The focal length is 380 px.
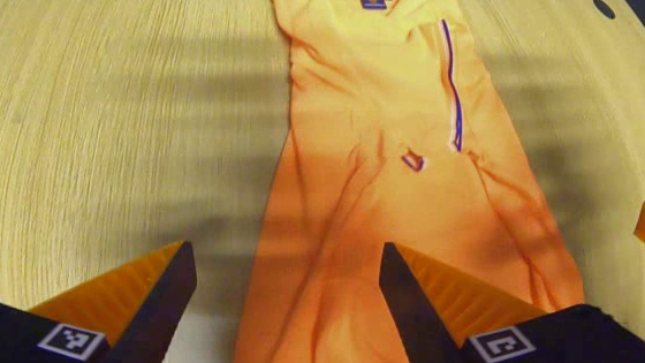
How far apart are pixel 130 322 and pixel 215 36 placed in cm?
31.0

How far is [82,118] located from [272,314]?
242 mm

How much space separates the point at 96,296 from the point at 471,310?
4.77 inches

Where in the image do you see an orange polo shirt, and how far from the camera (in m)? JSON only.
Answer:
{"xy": [380, 184], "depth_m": 0.294}

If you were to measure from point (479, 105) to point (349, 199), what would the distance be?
0.545 feet

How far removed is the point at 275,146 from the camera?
29.7 centimetres

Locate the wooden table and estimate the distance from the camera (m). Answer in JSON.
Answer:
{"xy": [92, 138], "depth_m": 0.267}

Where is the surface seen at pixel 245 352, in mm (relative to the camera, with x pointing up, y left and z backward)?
(-147, 51, -244)

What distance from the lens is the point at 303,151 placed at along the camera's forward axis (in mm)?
293

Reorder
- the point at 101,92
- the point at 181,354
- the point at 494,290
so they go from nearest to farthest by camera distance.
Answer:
the point at 494,290, the point at 181,354, the point at 101,92

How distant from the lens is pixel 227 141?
0.29 meters

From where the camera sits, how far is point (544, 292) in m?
0.28

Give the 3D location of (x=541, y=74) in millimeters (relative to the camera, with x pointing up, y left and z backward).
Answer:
(128, -270, -373)

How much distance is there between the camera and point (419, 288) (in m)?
0.13

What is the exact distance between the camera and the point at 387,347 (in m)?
0.26

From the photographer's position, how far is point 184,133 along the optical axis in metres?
0.29

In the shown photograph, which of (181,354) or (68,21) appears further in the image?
(68,21)

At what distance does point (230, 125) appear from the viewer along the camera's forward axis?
0.29 metres

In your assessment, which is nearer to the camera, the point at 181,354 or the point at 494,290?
the point at 494,290
